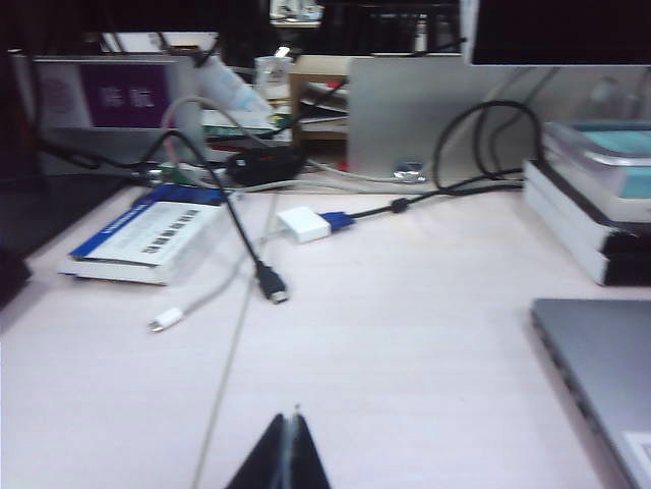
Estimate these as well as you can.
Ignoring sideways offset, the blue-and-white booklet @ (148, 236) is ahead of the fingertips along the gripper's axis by 341 mm.
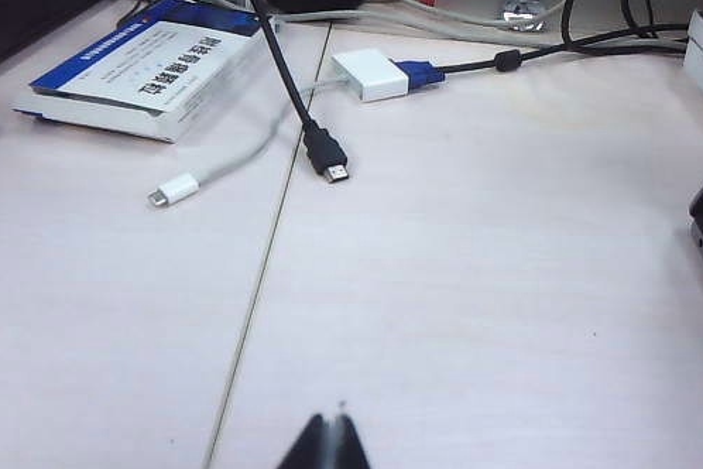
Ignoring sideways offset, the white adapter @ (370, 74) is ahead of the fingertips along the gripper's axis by 398 mm.
